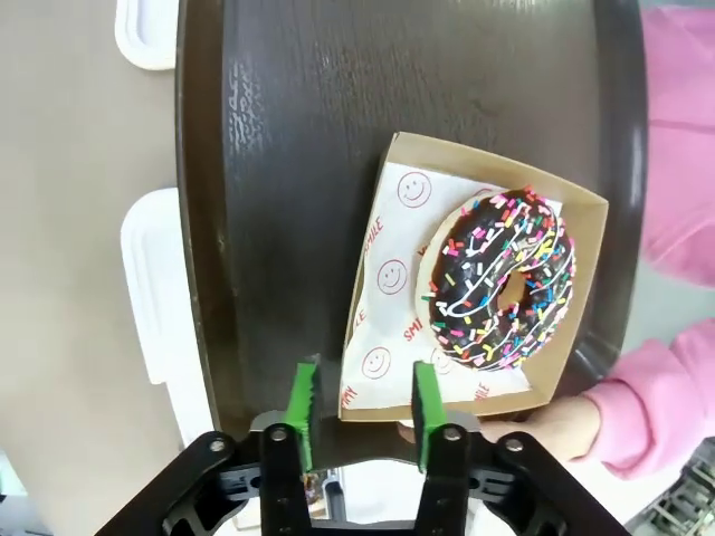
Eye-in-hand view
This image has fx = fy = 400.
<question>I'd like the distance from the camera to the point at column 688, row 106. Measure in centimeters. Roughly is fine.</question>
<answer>31</answer>
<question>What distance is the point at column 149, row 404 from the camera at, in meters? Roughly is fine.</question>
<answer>0.38</answer>
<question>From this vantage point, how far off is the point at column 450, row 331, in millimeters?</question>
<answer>179</answer>
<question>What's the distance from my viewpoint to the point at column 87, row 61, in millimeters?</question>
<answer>274</answer>
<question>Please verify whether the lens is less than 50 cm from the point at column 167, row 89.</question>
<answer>Yes</answer>
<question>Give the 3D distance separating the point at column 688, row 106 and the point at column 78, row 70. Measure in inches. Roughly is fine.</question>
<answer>24</answer>
